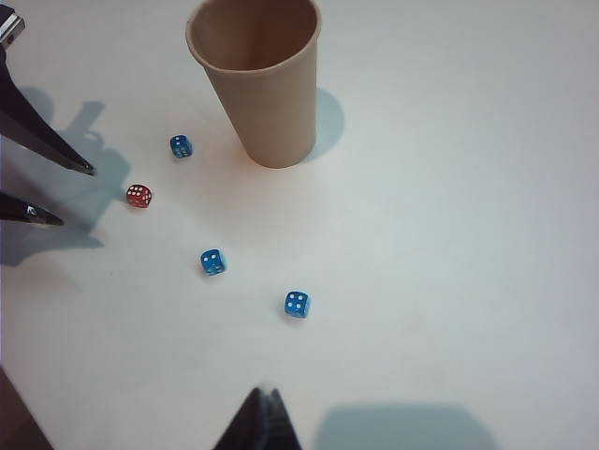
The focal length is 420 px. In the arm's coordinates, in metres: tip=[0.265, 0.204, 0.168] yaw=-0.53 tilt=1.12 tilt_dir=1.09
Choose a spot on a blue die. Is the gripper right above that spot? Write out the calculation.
Blue die: at (298, 300)
Going straight down, the gripper lands at: (313, 447)
Error right in the image ≈ -0.008 m
Error up in the image ≈ 0.071 m
Image right, in the arm's axes = (cos(yaw), sin(yaw)) = (cos(-0.53), sin(-0.53)) = (0.863, -0.506)
Image up, in the arm's axes = (-sin(yaw), cos(yaw)) = (0.506, 0.863)
Move = error right · image right + error up · image up = -0.008 · (0.863, -0.506) + 0.071 · (0.506, 0.863) = (0.029, 0.065) m
Goal = tip + move = (0.265, 0.204) + (0.029, 0.065) = (0.294, 0.269) m
Length of the move = √(0.029² + 0.065²) = 0.071 m
Lined up (within 0.02 m)? 0.071 ≥ 0.02, so no
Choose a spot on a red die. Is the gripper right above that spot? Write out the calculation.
Red die: at (138, 194)
Going straight down, the gripper lands at: (313, 447)
Error right in the image ≈ -0.118 m
Error up in the image ≈ 0.148 m
Image right, in the arm's axes = (cos(yaw), sin(yaw)) = (cos(-0.53), sin(-0.53)) = (0.863, -0.506)
Image up, in the arm's axes = (-sin(yaw), cos(yaw)) = (0.506, 0.863)
Move = error right · image right + error up · image up = -0.118 · (0.863, -0.506) + 0.148 · (0.506, 0.863) = (-0.027, 0.187) m
Goal = tip + move = (0.265, 0.204) + (-0.027, 0.187) = (0.238, 0.391) m
Length of the move = √((-0.027)² + 0.187²) = 0.189 m
Lined up (within 0.02 m)? 0.189 ≥ 0.02, so no
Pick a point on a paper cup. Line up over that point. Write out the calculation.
Paper cup: at (255, 46)
Going straight down, the gripper lands at: (313, 447)
Error right in the image ≈ -0.034 m
Error up in the image ≈ 0.222 m
Image right, in the arm's axes = (cos(yaw), sin(yaw)) = (cos(-0.53), sin(-0.53)) = (0.863, -0.506)
Image up, in the arm's axes = (-sin(yaw), cos(yaw)) = (0.506, 0.863)
Move = error right · image right + error up · image up = -0.034 · (0.863, -0.506) + 0.222 · (0.506, 0.863) = (0.083, 0.209) m
Goal = tip + move = (0.265, 0.204) + (0.083, 0.209) = (0.348, 0.413) m
Length of the move = √(0.083² + 0.209²) = 0.225 m
Lined up already (within 0.02 m)? 0.225 ≥ 0.02, so no
